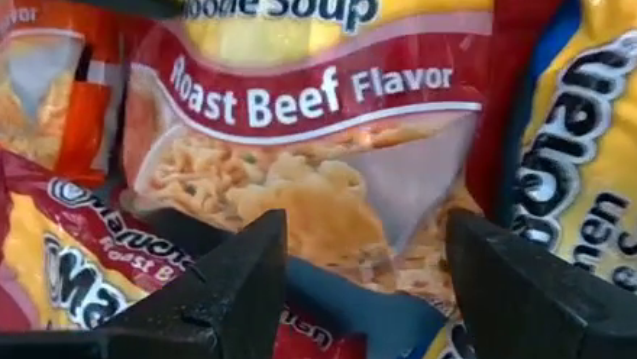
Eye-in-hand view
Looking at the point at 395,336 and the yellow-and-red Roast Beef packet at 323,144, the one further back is the point at 395,336.
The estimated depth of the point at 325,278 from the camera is 15.4 cm.
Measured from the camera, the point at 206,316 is 6.3 cm away.
